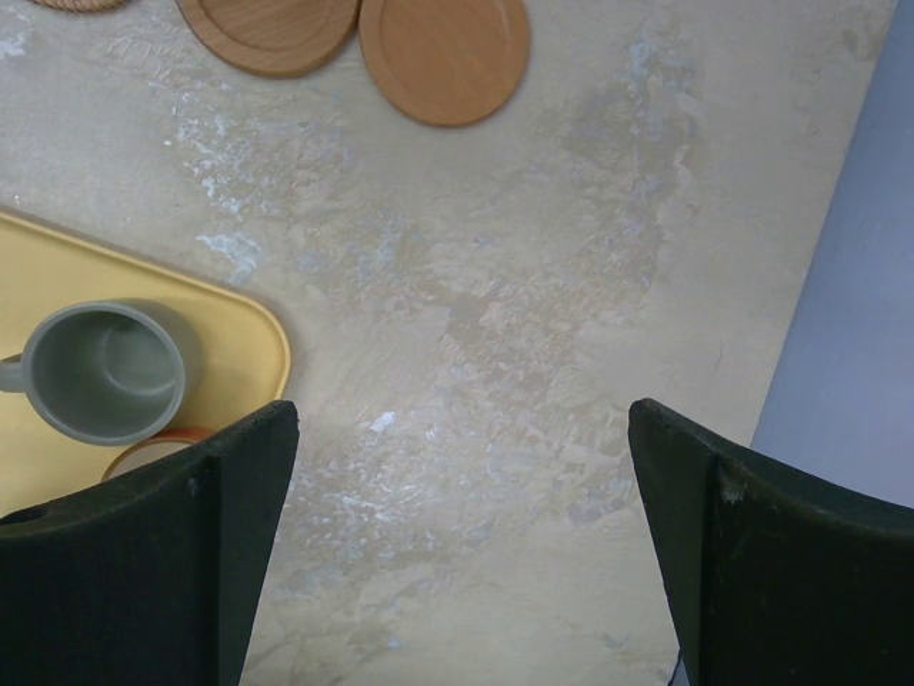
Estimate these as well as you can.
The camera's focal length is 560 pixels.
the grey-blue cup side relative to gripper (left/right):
left
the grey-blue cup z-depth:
287 mm
